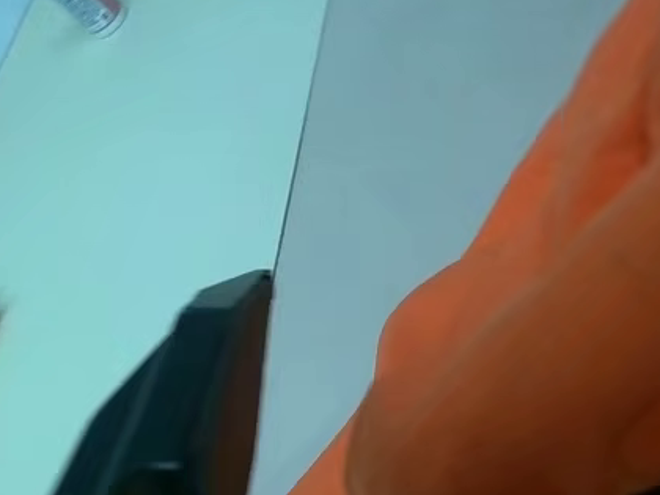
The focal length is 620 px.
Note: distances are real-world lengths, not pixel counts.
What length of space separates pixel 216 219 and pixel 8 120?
0.309 meters

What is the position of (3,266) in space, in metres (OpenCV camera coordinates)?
(-0.230, 0.013, 0.442)

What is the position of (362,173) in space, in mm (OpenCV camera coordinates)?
(16, -37, 307)

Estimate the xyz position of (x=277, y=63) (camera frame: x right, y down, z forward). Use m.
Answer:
(-0.033, -0.115, 0.388)

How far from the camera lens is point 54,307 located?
1.276 ft

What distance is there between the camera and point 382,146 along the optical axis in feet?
1.014

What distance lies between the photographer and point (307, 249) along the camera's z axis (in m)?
0.303

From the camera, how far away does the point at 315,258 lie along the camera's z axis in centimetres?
29.7

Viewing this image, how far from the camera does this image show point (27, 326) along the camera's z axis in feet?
1.293

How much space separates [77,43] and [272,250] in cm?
35.4

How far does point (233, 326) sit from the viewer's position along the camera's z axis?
76mm

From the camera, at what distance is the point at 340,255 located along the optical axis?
290 millimetres

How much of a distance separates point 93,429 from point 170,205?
1.051 feet

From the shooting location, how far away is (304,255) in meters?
0.302

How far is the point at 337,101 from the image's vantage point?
13.49 inches
